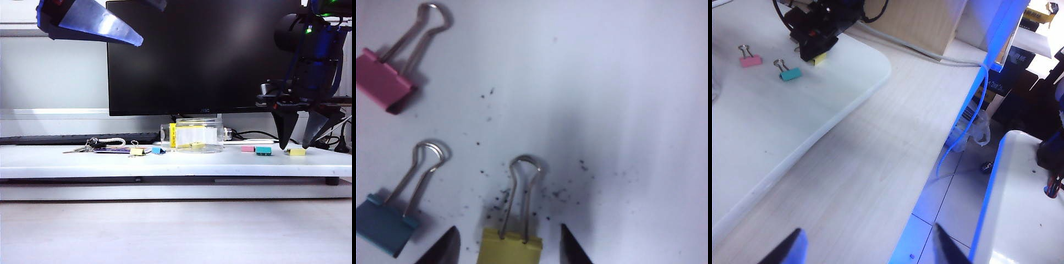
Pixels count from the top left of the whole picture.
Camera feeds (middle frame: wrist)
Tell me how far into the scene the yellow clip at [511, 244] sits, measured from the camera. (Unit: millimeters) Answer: around 105 mm
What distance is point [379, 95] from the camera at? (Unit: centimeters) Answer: around 10.2 cm
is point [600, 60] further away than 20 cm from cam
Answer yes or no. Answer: no
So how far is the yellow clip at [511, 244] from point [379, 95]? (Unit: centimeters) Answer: around 8.2 cm
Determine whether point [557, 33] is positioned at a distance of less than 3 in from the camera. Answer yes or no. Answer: no
